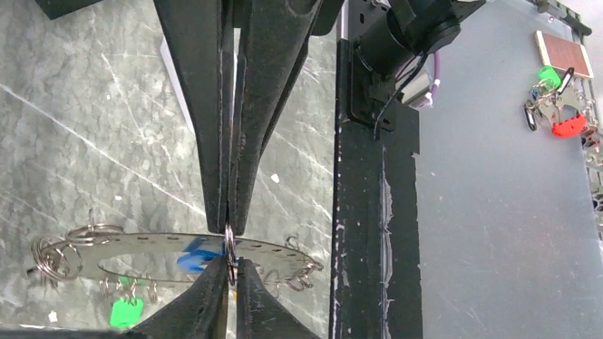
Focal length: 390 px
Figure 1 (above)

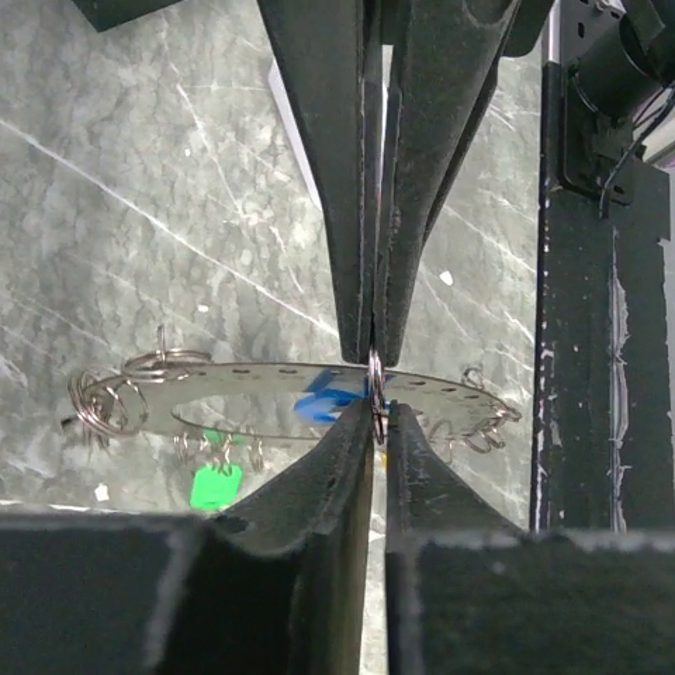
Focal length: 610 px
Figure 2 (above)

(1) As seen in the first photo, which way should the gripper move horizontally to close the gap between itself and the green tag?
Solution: left
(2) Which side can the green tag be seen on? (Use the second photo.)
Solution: left
